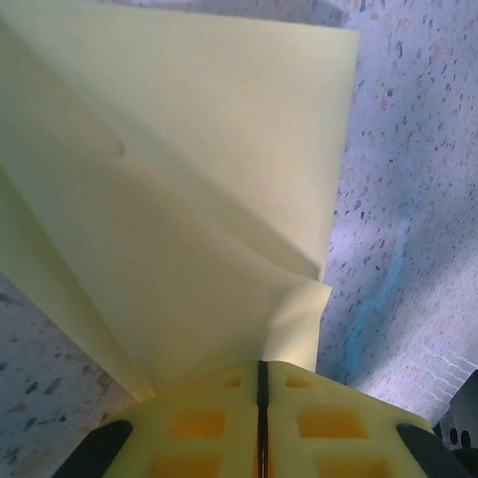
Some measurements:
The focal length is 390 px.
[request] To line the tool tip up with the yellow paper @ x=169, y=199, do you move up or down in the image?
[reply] Up
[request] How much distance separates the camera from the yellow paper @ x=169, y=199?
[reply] 0.066 metres
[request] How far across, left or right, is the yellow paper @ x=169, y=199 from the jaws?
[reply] Left 0.016 metres
